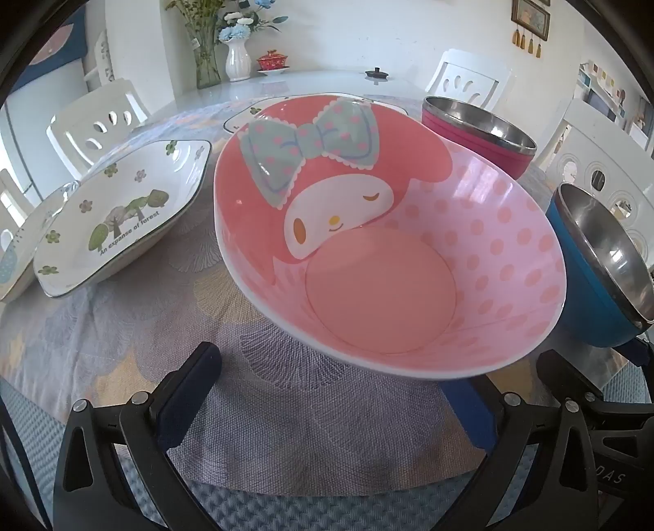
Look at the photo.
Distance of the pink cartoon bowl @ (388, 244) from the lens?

14.7 centimetres

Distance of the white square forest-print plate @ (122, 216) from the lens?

17.7 centimetres

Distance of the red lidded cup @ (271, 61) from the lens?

61.4 centimetres

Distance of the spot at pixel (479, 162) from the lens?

11.0 centimetres

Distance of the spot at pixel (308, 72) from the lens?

70.4 centimetres

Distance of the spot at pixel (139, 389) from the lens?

9.4 centimetres

